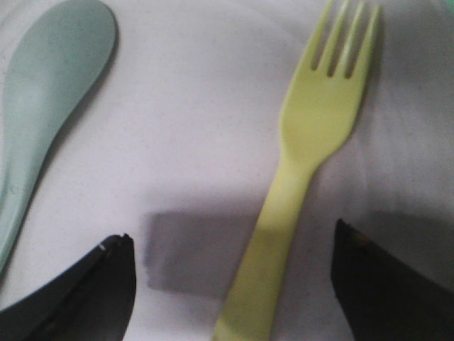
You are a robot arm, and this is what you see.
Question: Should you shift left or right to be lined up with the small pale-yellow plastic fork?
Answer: Right.

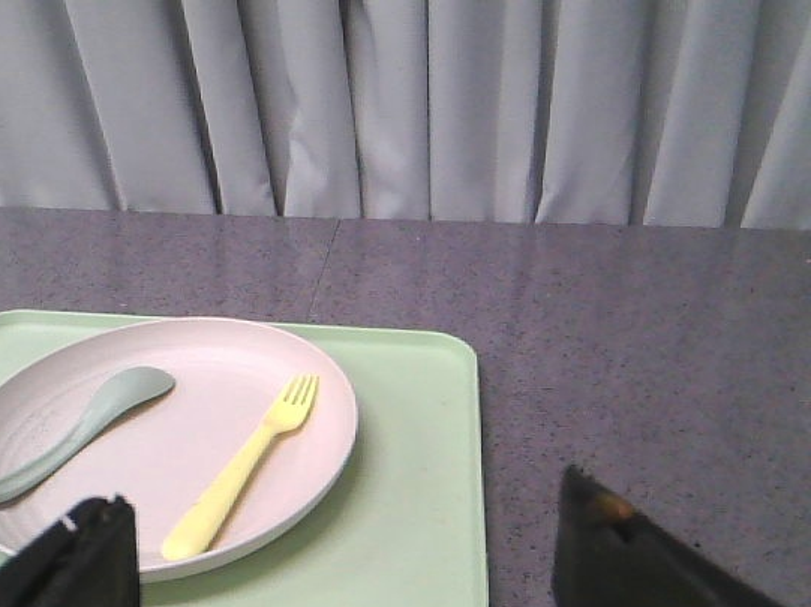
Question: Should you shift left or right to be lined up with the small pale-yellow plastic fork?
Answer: Left.

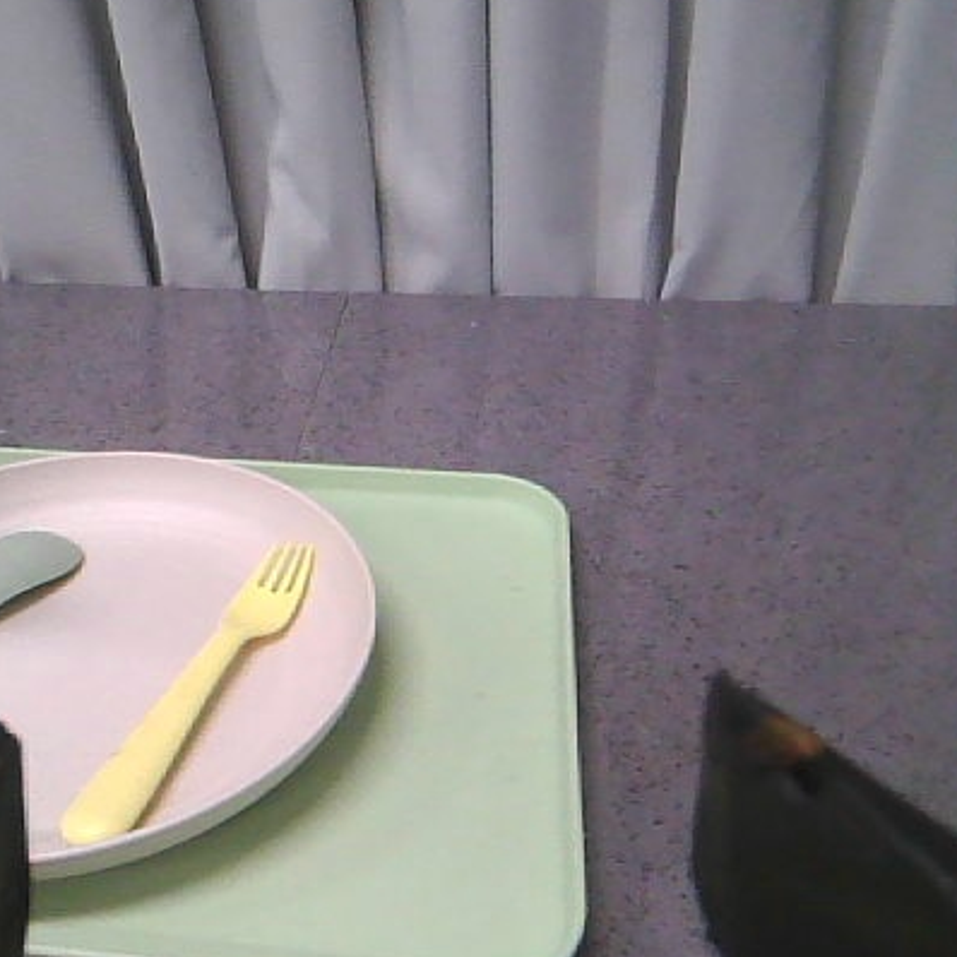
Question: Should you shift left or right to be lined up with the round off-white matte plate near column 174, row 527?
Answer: Left.

